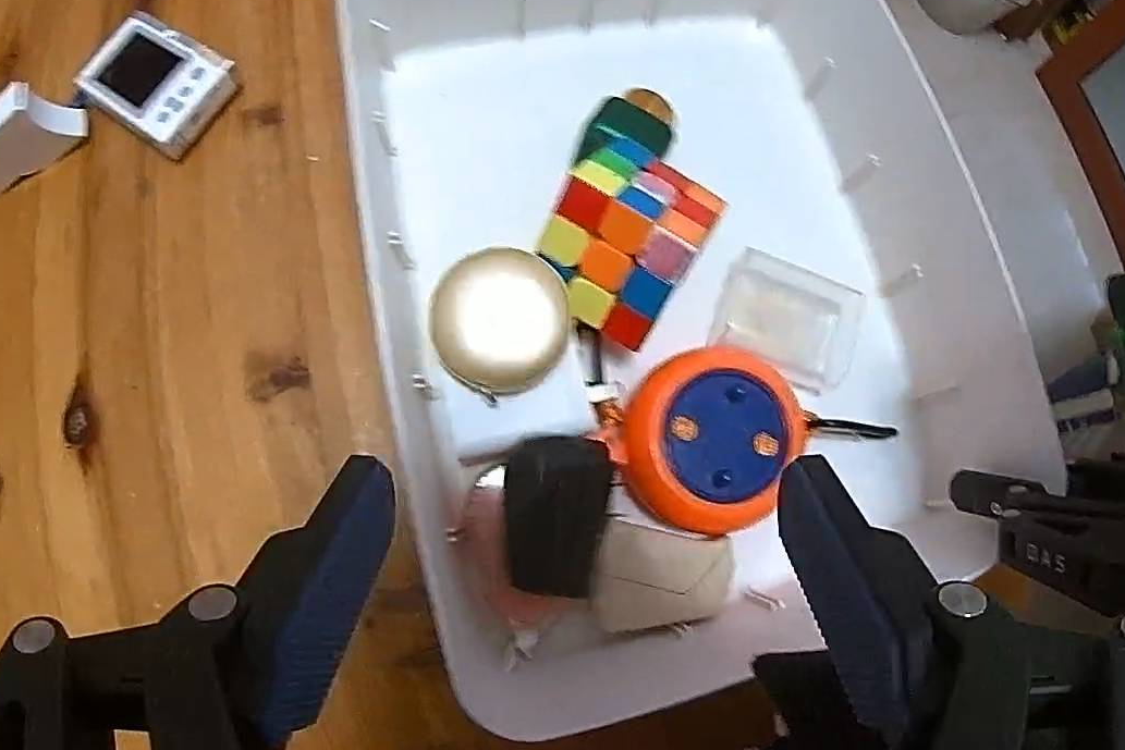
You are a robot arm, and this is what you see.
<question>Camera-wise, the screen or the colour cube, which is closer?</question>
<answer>The colour cube.</answer>
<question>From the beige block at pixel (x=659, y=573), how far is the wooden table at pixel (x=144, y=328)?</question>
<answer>25.8 cm.</answer>
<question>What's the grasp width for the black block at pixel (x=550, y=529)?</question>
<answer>3.7 cm.</answer>
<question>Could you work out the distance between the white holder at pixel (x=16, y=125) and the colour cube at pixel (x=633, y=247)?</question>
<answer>31.7 cm.</answer>
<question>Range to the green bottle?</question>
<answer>29.2 cm.</answer>
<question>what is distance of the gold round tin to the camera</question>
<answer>24.7 cm.</answer>
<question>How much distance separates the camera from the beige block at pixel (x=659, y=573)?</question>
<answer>24.7 cm.</answer>
